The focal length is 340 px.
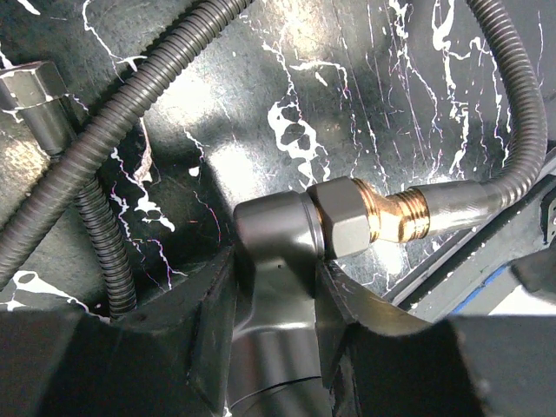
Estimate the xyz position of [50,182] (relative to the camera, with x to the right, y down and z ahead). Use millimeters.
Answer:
(-96, -12, 141)

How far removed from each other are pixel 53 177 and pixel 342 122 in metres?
0.161

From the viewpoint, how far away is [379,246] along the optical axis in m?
0.277

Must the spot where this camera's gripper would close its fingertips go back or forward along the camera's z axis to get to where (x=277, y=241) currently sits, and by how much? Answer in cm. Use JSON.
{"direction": "back", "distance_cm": 3.2}

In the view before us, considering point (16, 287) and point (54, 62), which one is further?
point (16, 287)

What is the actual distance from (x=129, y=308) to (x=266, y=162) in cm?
11.3

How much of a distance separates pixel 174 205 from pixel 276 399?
0.111 meters

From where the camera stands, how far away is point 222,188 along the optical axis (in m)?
0.195

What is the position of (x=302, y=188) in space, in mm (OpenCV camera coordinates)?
(15, -15, 221)

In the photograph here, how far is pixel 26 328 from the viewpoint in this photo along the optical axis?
3.2 cm

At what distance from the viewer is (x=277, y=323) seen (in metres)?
0.137

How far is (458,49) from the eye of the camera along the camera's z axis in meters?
0.238

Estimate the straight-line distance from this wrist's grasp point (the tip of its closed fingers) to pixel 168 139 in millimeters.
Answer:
81

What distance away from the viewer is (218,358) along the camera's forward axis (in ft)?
0.318

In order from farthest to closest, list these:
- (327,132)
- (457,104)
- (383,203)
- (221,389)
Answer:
(457,104) → (327,132) → (383,203) → (221,389)

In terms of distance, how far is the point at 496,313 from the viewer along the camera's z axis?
0.421 metres

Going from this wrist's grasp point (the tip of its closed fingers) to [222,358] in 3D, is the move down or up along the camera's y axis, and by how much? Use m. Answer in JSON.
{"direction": "down", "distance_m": 0.026}

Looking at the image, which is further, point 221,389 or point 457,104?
point 457,104

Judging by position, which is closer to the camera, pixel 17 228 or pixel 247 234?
pixel 247 234

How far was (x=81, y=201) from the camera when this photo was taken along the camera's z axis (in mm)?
155

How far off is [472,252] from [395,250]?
0.387ft

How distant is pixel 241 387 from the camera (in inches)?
4.97

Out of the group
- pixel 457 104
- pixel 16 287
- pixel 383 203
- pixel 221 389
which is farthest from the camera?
pixel 457 104

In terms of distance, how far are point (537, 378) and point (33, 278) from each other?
0.200 meters

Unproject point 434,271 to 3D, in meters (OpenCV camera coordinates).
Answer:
(0.156, 0.060, 0.339)

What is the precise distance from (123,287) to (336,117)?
15.9cm

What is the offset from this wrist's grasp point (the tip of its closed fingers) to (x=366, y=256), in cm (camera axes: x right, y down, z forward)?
(7.2, 1.7, 12.5)
